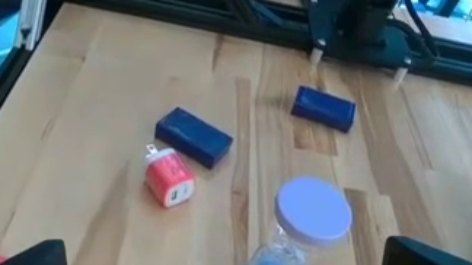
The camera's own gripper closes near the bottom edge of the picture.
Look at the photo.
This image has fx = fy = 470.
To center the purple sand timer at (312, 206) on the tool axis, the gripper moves 5.9cm right and 5.7cm down.
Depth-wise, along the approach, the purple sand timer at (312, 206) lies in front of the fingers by 15.1cm.
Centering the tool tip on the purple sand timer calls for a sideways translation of 5.9cm right.
